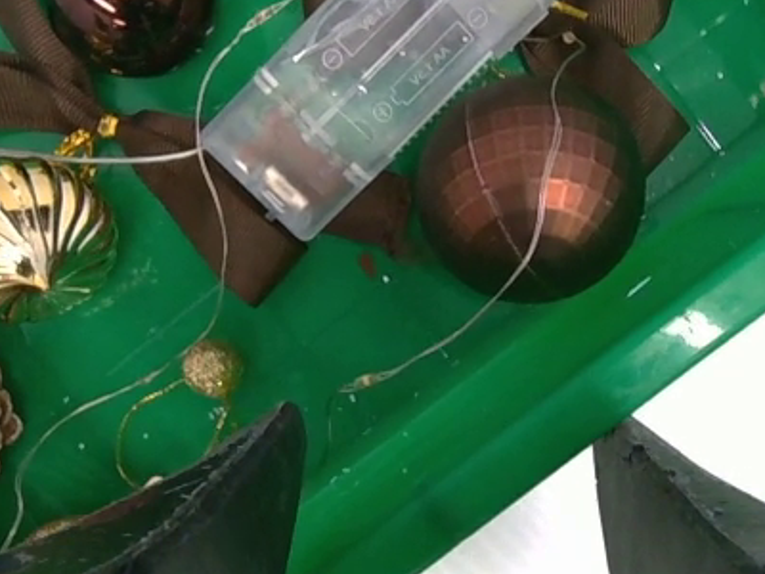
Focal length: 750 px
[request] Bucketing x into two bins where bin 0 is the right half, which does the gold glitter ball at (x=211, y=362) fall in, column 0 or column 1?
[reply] column 1
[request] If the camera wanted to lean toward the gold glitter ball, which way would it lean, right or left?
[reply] left
